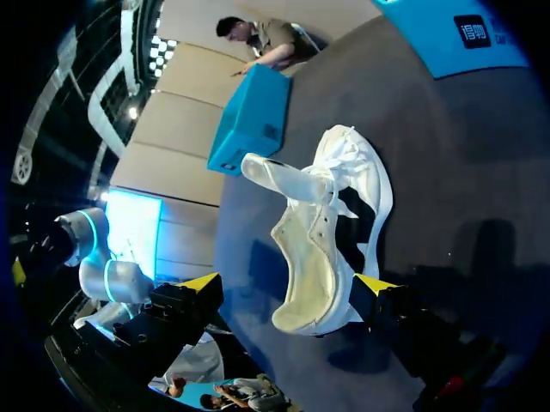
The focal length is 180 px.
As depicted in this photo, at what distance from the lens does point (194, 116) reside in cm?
194.3

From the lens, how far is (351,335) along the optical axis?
0.211m

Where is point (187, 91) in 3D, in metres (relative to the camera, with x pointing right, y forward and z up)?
(-1.365, 1.804, 1.645)

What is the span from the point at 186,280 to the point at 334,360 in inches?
82.41

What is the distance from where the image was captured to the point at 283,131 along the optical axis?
1.588ft

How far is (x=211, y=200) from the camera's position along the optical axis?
192.5 cm

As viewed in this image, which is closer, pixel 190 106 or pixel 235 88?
pixel 190 106

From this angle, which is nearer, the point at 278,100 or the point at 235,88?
the point at 278,100

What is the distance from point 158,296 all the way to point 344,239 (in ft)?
0.544

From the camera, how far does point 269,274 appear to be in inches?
16.60

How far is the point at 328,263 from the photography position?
0.160 metres

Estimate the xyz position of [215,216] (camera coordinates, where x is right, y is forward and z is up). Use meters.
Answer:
(-0.810, 1.929, -0.064)

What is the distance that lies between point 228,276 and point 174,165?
174.5cm

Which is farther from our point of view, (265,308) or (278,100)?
(278,100)

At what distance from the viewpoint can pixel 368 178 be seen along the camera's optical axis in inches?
7.81

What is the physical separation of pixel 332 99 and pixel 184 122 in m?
2.295

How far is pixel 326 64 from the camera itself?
36.8 centimetres
